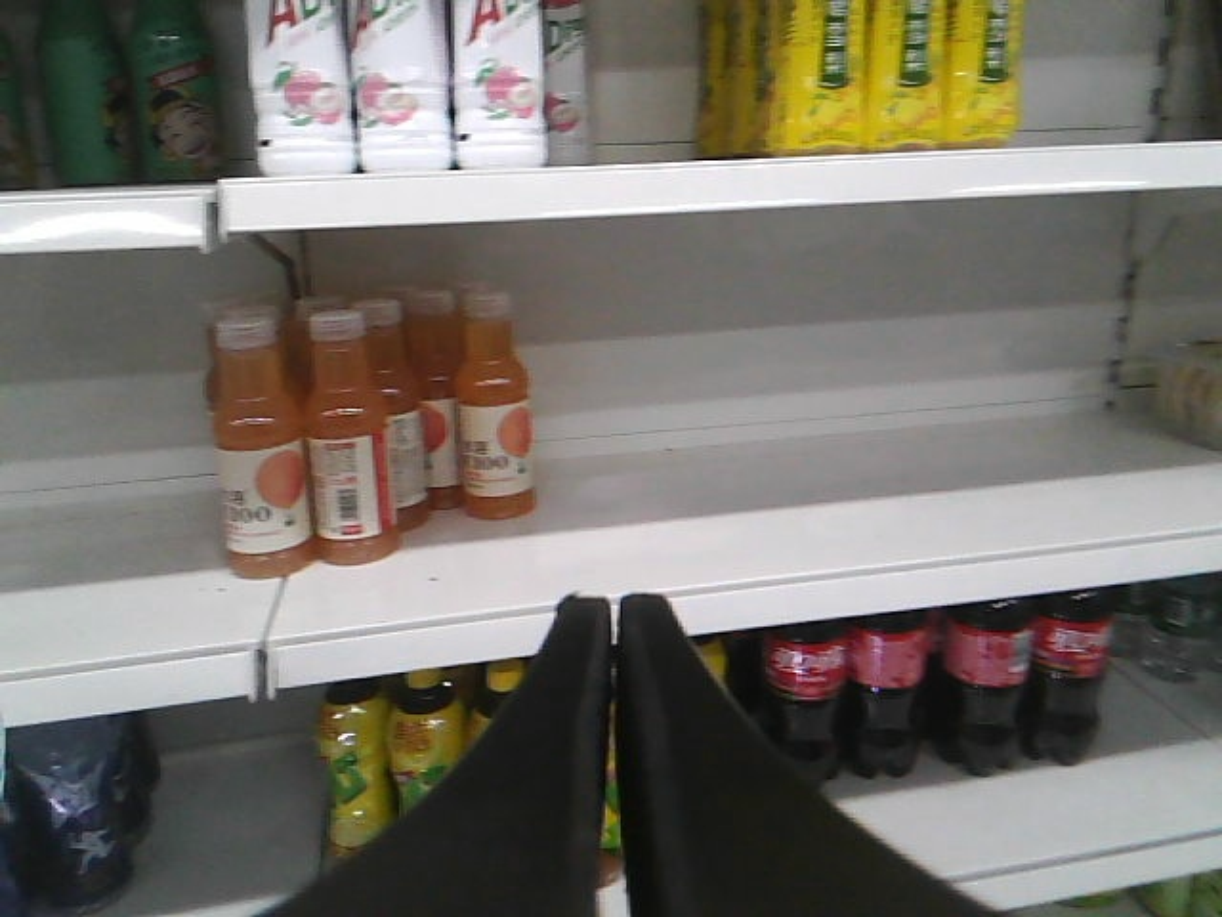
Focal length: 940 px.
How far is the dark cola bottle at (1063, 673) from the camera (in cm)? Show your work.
Actual span ≈ 6.9 cm
Edge pixels: (1031, 669), (1103, 679)
Span in pixels = sqrt((1103 - 1031)^2 + (679 - 669)^2) = 73 px
Distance = focal length * actual span / span in pixels = 940 * 6.9 / 73 = 88.8 cm
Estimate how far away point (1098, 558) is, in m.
0.741
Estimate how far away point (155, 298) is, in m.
0.876
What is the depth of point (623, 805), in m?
0.111
